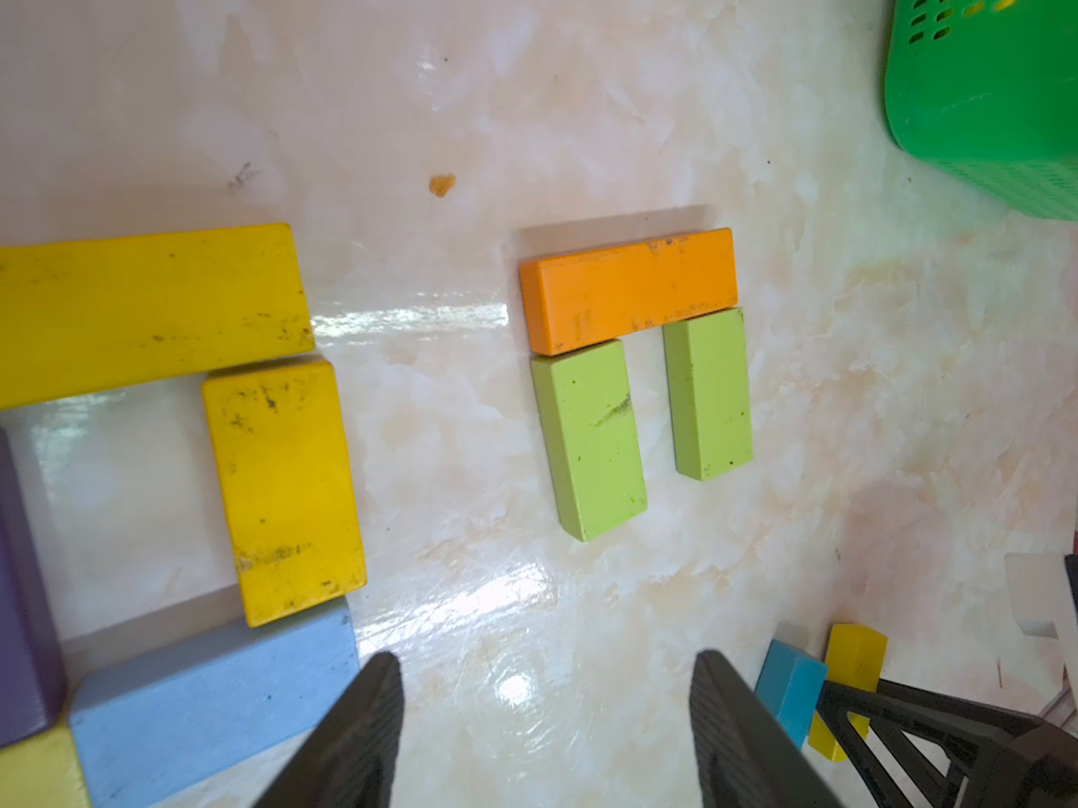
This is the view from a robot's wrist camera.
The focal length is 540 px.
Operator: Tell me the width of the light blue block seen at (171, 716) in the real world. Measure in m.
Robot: 0.031
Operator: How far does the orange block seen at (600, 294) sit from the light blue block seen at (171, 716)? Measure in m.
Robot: 0.154
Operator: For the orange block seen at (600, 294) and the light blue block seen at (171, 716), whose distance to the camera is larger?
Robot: orange block
